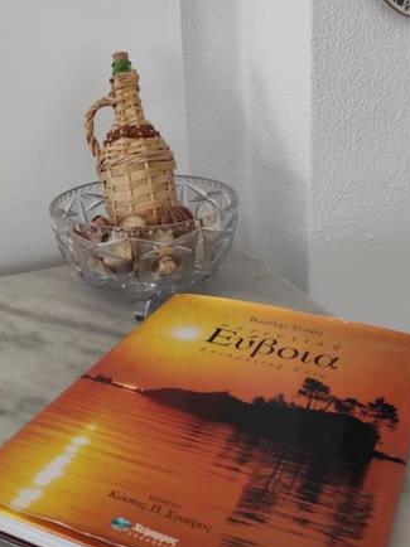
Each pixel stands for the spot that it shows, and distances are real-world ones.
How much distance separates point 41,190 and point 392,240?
47 cm

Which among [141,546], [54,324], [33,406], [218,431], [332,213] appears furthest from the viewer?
[332,213]

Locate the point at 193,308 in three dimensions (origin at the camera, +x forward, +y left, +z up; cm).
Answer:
(61, 1, -3)

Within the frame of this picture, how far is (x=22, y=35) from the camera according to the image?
2.46 ft

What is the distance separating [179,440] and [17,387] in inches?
7.1

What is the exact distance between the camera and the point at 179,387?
0.50 metres

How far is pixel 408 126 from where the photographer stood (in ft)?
2.76

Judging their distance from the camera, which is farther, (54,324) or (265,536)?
(54,324)

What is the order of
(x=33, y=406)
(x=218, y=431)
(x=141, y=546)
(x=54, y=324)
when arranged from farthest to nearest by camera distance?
(x=54, y=324), (x=33, y=406), (x=218, y=431), (x=141, y=546)

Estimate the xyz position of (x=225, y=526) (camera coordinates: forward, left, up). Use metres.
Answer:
(0.38, -0.01, -0.14)

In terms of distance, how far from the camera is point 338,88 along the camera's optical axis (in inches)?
30.1

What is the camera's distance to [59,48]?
0.77 metres

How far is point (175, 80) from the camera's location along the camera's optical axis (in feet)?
2.77

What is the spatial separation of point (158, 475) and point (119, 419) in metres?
0.07

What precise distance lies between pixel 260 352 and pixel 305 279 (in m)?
0.33

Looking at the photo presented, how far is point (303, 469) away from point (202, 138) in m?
0.57

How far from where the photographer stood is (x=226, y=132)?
897mm

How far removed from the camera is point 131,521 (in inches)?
14.8

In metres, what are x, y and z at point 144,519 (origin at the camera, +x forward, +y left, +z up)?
(0.38, 0.03, -0.14)

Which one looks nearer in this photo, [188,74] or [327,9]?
[327,9]

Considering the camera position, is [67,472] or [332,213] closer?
[67,472]

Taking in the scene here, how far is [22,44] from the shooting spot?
2.47 feet

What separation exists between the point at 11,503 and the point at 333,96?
1.88 feet
